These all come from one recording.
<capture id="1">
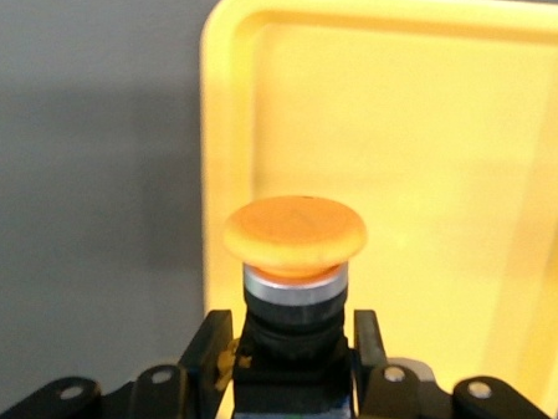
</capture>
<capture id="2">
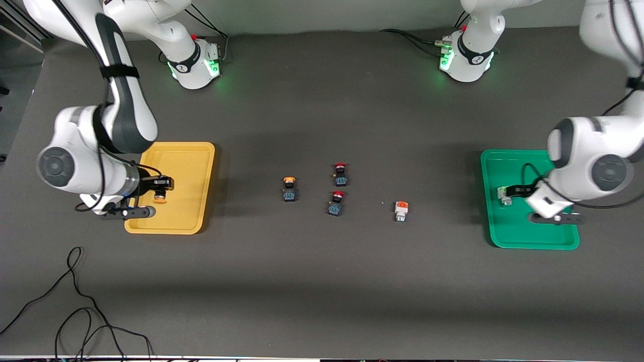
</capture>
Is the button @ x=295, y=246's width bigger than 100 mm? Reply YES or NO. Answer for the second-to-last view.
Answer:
NO
